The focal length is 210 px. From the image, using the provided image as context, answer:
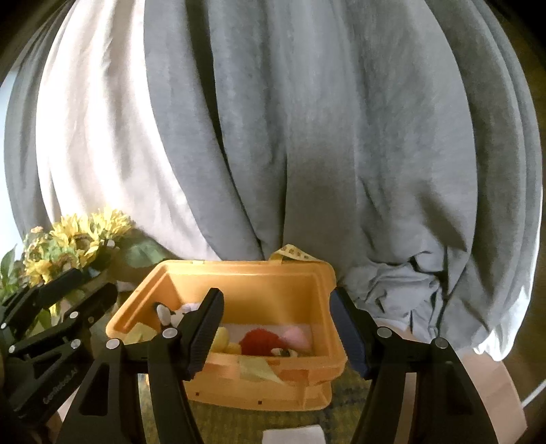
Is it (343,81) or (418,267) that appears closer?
(343,81)

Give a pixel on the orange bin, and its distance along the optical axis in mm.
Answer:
(259, 283), 332 mm

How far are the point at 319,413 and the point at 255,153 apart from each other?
0.384 meters

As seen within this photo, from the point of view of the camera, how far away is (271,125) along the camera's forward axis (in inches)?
10.94

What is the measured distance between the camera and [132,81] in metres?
0.271

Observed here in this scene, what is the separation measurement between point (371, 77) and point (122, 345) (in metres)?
0.394

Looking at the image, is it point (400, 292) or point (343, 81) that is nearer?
point (343, 81)

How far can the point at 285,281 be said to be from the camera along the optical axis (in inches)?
12.89

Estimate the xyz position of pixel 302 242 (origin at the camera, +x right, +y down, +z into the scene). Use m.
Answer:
(0.042, 0.013, 0.334)

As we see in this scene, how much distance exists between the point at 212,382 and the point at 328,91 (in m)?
0.392

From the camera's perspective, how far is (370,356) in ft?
0.202

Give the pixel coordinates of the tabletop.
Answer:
[502, 400]

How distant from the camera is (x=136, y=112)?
30.5 centimetres

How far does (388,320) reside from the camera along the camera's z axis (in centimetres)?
35.4

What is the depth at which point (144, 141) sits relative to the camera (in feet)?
1.107

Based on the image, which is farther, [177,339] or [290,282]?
[290,282]

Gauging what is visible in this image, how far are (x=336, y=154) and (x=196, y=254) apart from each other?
0.347m

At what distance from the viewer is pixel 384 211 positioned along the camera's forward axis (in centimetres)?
32.0

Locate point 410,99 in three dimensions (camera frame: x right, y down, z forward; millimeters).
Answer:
(174, -176, 189)
